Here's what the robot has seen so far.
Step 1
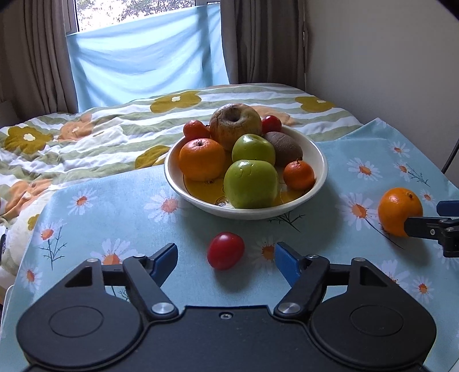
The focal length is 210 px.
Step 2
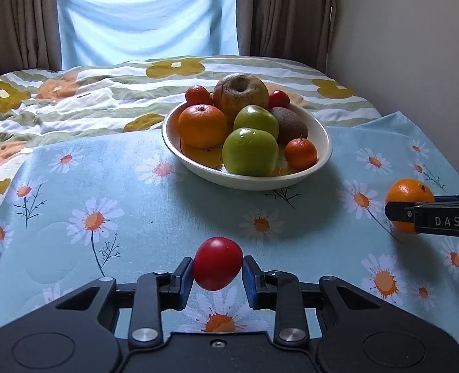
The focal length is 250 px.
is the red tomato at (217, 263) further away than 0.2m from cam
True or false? False
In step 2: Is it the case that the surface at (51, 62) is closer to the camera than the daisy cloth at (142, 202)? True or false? False
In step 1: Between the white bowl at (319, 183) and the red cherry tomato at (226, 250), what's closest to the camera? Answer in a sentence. Comparing the white bowl at (319, 183) and the red cherry tomato at (226, 250), the smaller distance from the camera belongs to the red cherry tomato.
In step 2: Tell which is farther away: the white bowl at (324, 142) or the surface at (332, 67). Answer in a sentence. Comparing the white bowl at (324, 142) with the surface at (332, 67), the object at greater depth is the surface at (332, 67).
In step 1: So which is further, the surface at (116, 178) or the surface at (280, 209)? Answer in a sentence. Depth comparison of the surface at (116, 178) and the surface at (280, 209): the farther is the surface at (116, 178).
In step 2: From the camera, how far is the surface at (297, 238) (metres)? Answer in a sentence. By my estimate, the surface at (297, 238) is 0.214m from the camera.
